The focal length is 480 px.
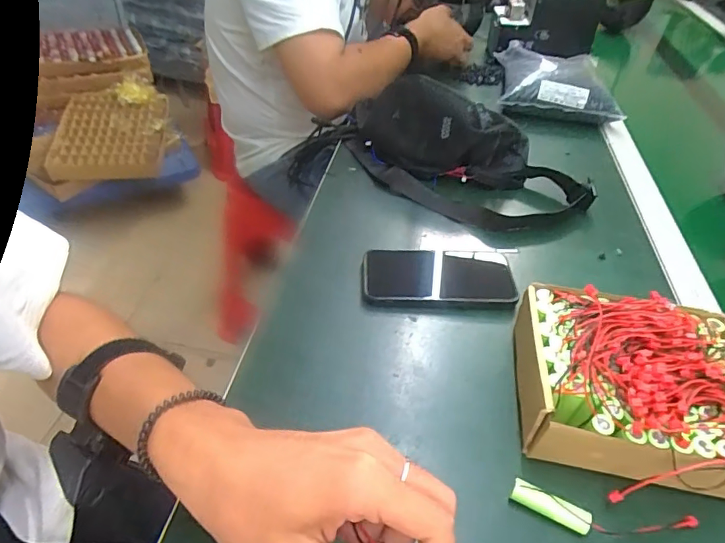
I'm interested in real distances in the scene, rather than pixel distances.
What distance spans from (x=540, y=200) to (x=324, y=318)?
340mm

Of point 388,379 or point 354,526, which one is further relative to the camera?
point 388,379

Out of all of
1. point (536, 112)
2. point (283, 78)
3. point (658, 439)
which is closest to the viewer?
point (658, 439)

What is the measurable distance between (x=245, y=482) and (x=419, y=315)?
0.818 feet

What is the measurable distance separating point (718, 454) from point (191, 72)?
8.495 ft

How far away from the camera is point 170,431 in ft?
0.861

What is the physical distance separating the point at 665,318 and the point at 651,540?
0.152 metres

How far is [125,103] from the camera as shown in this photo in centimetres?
167.1

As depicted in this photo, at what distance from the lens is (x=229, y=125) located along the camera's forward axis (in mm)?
969

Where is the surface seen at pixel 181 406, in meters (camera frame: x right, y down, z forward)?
(-0.106, 0.079, 0.279)

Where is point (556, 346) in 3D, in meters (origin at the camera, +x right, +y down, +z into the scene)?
(0.146, 0.056, 0.359)

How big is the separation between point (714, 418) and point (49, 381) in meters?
0.460

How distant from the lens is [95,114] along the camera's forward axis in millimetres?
1614

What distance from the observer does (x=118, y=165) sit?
1.459 meters

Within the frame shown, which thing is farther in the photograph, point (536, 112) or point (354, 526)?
point (536, 112)

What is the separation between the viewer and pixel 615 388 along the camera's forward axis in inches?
12.93

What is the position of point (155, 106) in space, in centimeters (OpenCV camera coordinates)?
(-73.8, -58.9, 170.3)

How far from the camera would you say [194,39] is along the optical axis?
7.172ft

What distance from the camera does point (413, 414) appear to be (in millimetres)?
369

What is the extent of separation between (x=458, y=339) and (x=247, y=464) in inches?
9.46

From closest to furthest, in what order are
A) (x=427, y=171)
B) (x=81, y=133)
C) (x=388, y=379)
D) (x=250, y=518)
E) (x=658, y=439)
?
(x=250, y=518), (x=658, y=439), (x=388, y=379), (x=427, y=171), (x=81, y=133)

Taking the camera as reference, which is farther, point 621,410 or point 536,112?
point 536,112

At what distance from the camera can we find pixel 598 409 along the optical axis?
0.324 m
